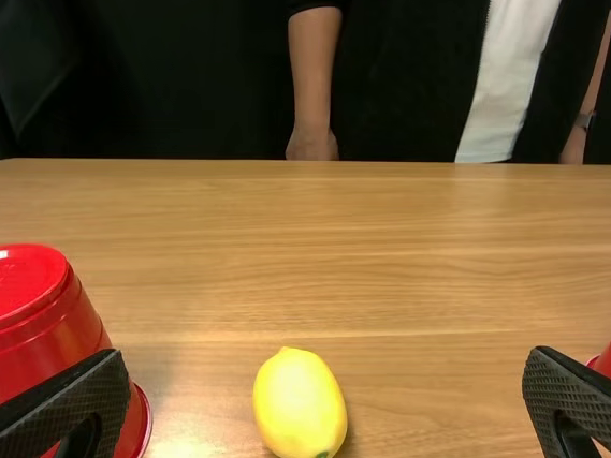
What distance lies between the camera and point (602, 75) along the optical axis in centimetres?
69.6

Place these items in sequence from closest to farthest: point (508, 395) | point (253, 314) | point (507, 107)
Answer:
1. point (508, 395)
2. point (253, 314)
3. point (507, 107)

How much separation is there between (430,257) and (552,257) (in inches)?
4.94

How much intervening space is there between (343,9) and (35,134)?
0.49 meters

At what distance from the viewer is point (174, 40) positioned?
61.4 centimetres

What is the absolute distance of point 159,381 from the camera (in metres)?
0.28

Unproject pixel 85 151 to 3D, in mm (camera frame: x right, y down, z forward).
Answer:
(-341, -120, 661)

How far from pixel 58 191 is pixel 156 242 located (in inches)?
7.41

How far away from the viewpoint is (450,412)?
25.7 cm

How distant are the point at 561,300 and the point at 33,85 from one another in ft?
2.30

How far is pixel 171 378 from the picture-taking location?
0.28 m

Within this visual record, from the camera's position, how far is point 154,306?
0.34m

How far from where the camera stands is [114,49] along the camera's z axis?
60.5cm

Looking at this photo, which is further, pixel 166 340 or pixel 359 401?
pixel 166 340

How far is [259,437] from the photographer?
24.2 cm

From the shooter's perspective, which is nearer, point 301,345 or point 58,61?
point 301,345

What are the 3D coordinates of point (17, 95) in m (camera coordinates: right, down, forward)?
(-0.407, -0.189, 0.604)

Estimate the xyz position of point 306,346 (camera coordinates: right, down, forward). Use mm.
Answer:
(1, 85, 303)

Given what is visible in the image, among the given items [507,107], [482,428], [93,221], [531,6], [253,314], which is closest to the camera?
[482,428]

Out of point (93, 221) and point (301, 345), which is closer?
point (301, 345)

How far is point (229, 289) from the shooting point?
0.36 m

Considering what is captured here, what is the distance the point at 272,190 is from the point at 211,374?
11.33 inches

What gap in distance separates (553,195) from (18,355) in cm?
57.6
